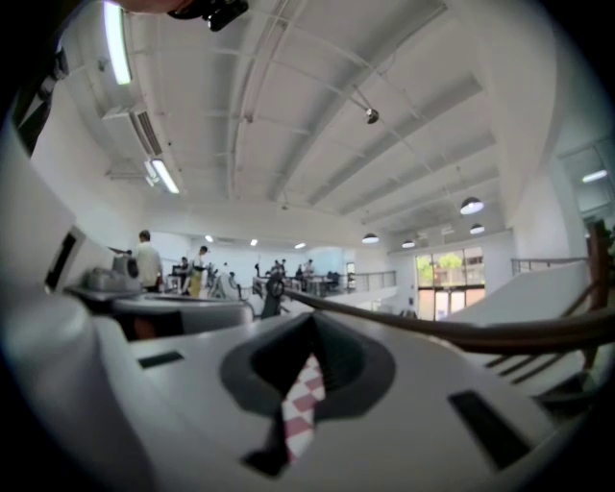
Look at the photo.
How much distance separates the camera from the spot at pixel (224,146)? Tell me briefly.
Estimated at 2.37 metres.

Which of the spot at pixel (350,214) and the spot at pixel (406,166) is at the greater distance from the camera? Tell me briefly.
The spot at pixel (350,214) lies farther out.

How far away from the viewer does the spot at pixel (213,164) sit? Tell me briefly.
2.79 metres, roughly.

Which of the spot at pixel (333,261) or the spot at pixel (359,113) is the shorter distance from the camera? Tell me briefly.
The spot at pixel (359,113) is in front.

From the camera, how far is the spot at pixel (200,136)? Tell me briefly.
About 1.97 metres.

